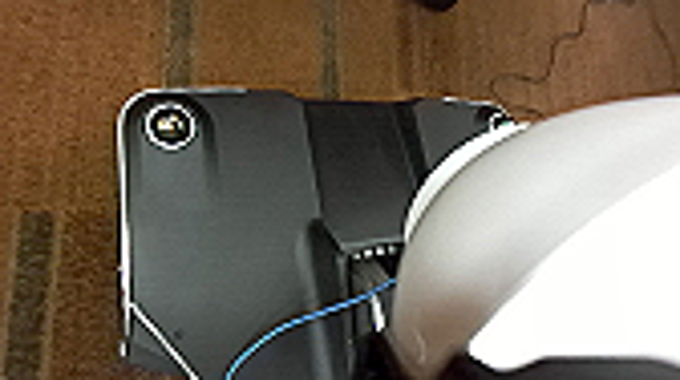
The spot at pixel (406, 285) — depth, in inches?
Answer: 5.8 inches
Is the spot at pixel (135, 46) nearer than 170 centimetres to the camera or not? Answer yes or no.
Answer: yes
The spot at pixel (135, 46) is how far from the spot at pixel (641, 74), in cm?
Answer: 172.1 centimetres
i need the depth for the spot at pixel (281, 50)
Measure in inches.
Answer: 31.7 inches
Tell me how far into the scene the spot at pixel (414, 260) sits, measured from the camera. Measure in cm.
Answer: 14.7 centimetres
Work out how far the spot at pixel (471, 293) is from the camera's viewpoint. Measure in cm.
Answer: 11.6 centimetres
